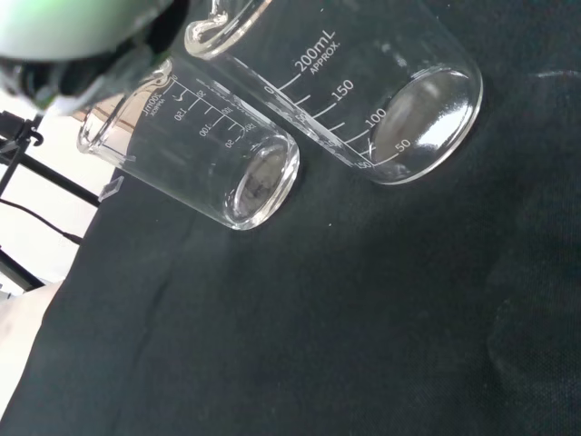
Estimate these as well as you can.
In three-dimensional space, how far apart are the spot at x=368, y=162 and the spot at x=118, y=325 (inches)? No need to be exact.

I get 10 inches.

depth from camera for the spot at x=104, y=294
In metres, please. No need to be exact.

Roughly 0.43 metres from the viewpoint.

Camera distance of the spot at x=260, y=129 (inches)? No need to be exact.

Depth: 12 inches.

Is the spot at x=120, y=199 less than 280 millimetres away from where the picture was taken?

no

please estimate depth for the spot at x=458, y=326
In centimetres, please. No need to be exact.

The depth is 17 centimetres.

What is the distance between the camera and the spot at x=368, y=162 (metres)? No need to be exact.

Maybe 0.22 metres.

